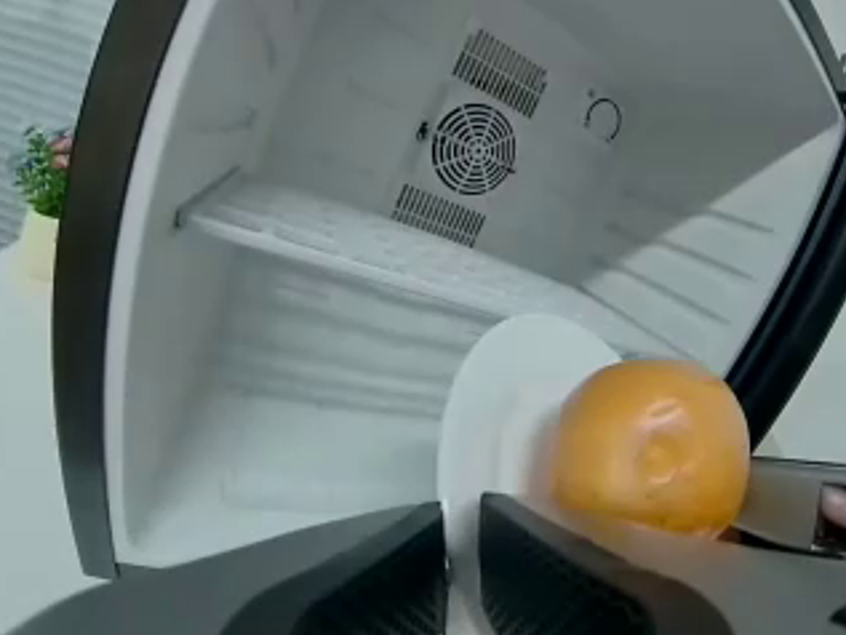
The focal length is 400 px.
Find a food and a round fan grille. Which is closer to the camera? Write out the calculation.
Food: at (649, 446), depth ≈ 11.3 cm
Round fan grille: at (471, 137), depth ≈ 33.2 cm
Depths: 11.3 < 33.2
Closer to the camera: food
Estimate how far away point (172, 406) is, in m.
0.20
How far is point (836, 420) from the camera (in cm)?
63.6
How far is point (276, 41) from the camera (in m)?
0.20
